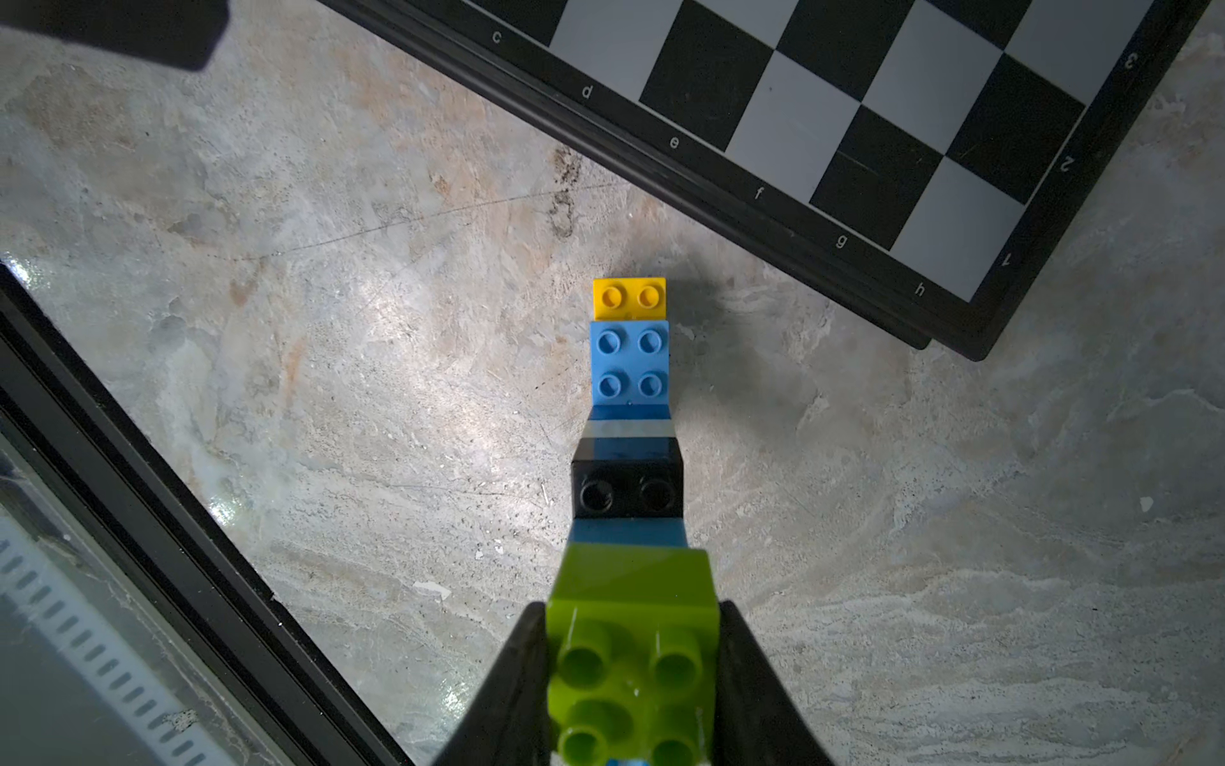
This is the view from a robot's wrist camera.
(1) Tell me the move, in the camera's own directions (left/right, up/down, forward/back), that brings the lime-green brick @ (631, 615) to where the yellow brick @ (623, 299) is. Measure in cm. Positive means right and up and forward.
Solution: [-0.2, 7.2, 9.8]
(2) camera-relative depth of the lime-green brick @ (631, 615) versus the blue brick @ (631, 352): farther or closer?
Solution: closer
(3) Is the blue brick @ (631, 352) narrow enough to fit between the fingers when they open to 7 centimeters?
Solution: yes
(4) Direction in the image for moving the blue brick @ (631, 352) to the lime-green brick @ (631, 615)? Answer up or down.
Solution: down
